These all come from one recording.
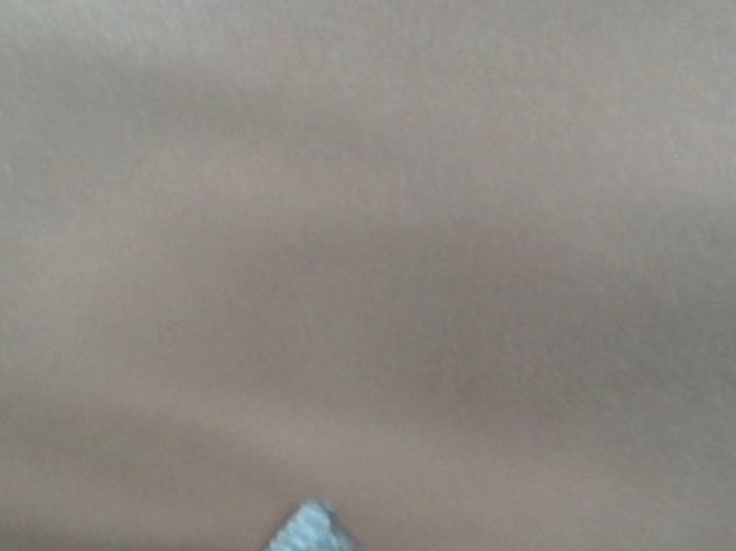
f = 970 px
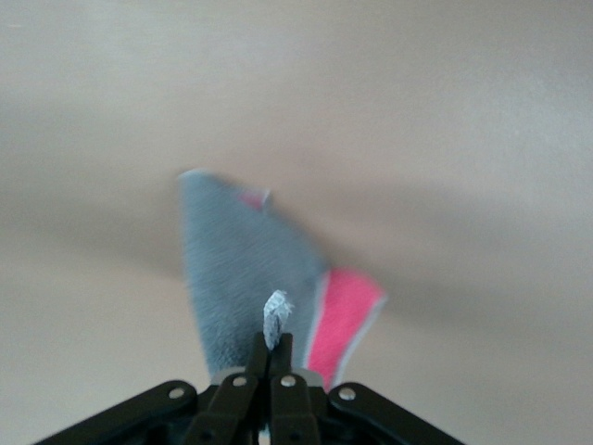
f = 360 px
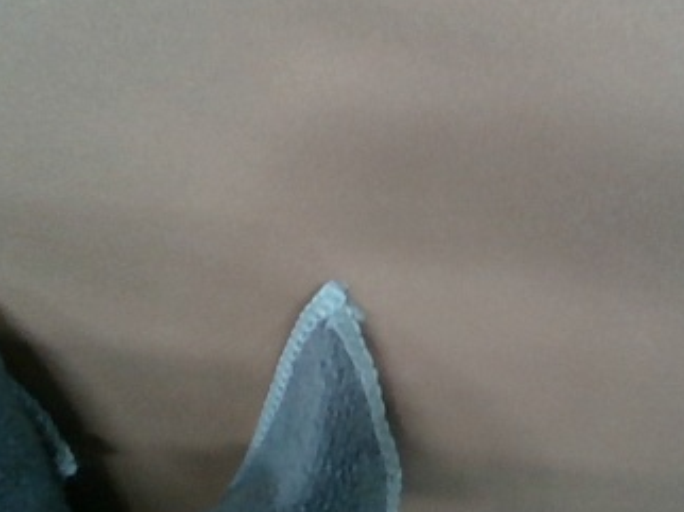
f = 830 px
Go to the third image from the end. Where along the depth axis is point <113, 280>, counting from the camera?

I'd estimate 6.1 inches.

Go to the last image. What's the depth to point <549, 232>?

Somewhere near 6.8 inches.

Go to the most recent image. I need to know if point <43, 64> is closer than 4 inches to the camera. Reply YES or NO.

NO

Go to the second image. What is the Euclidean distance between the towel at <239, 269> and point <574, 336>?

approx 13.9 inches

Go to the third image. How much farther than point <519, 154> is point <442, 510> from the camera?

About 1.1 inches.

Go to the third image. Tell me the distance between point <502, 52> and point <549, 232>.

It comes to 1.6 inches.

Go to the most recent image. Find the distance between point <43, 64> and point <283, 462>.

Just about 3.8 inches.

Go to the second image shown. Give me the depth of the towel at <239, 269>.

The camera is 10.8 inches from the towel at <239, 269>.

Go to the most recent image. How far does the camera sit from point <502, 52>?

Depth: 6.4 inches.

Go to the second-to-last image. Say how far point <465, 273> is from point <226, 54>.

That's roughly 11.7 inches.

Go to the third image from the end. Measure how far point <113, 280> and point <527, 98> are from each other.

2.8 inches

